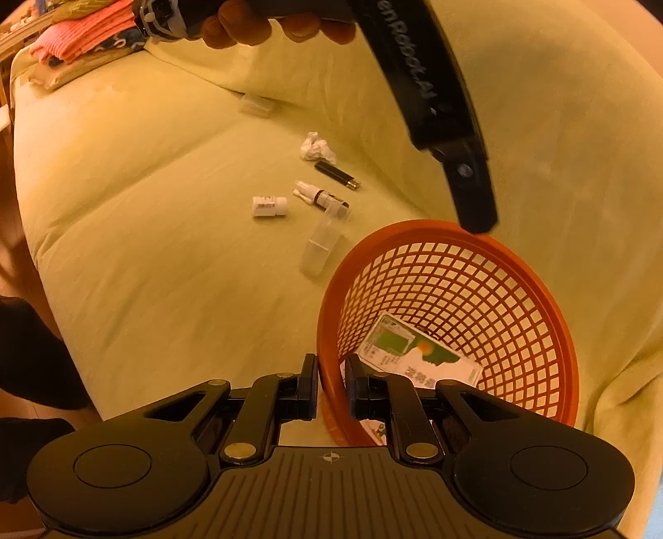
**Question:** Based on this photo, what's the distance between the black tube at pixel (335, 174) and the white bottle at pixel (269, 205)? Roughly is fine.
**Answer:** roughly 15 cm

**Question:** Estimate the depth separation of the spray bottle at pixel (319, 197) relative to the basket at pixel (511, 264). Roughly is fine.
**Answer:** roughly 24 cm

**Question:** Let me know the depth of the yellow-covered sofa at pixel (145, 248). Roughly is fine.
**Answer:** roughly 36 cm

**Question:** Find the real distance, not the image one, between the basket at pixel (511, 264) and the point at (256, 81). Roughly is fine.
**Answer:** roughly 54 cm

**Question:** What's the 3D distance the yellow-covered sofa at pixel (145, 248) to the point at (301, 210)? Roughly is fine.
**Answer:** roughly 22 cm

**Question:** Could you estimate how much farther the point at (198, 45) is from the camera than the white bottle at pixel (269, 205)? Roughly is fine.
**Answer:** roughly 10 cm

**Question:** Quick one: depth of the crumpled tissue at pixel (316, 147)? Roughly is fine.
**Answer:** roughly 49 cm

